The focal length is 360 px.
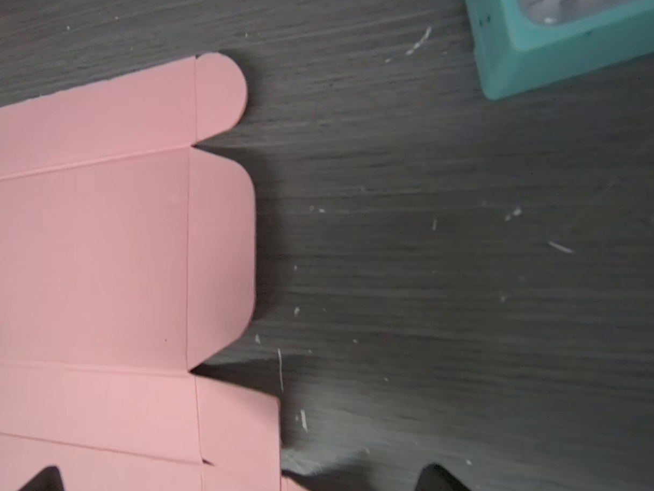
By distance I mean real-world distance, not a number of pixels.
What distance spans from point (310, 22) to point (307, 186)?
2.66 inches

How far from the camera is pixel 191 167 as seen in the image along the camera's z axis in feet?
0.54

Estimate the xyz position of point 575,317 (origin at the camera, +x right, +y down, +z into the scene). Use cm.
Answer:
(8.2, 2.4, 14.5)

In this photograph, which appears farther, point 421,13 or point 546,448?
point 421,13

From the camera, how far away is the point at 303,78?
16.6 cm

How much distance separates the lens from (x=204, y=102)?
0.17 meters

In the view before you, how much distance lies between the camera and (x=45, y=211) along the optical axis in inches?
6.81

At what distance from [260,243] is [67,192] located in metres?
0.11

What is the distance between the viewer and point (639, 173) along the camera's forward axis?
148 mm

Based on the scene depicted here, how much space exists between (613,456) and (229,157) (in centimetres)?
17.5

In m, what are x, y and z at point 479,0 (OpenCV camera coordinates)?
(0.049, -0.077, 0.146)

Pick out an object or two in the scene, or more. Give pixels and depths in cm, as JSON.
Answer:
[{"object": "teal clock", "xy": [588, 52], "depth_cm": 13.9}, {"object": "sheet", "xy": [85, 263], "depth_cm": 16.5}]

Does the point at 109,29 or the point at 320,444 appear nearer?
the point at 320,444

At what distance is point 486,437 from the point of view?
143 mm

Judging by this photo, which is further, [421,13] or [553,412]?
[421,13]

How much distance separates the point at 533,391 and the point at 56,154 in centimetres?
24.2

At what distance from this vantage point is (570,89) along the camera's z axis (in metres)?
0.15

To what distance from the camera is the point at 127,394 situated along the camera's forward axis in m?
0.15
